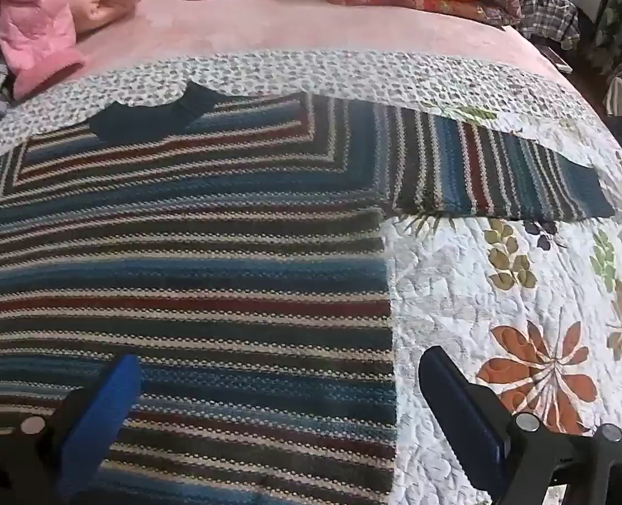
Input: Check whether the distance from the camera to point [174, 258] is below 140mm.
A. Yes B. No
Output: B
Input: Of point [463, 33] and point [457, 300], which sits deeper in the scene?
A. point [463, 33] B. point [457, 300]
Output: A
Input: dist point [463, 33] to point [492, 339]?
A. 679mm B. 1367mm
Output: A
